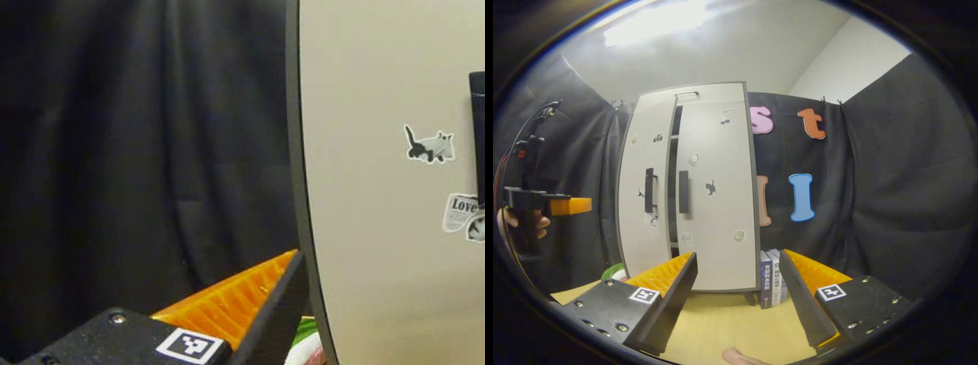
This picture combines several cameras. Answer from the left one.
(1) What distance separates pixel (431, 258) from the camera? Use cm.
Solution: about 32.7 cm
(2) In three-dimensional space, how far apart are the cabinet near (397, 139) and pixel (431, 258)? Use cm.
Solution: about 14.4 cm
(3) Quick one: the cabinet near (397, 139) or pixel (123, 145), which is farther out from the camera?
Solution: pixel (123, 145)
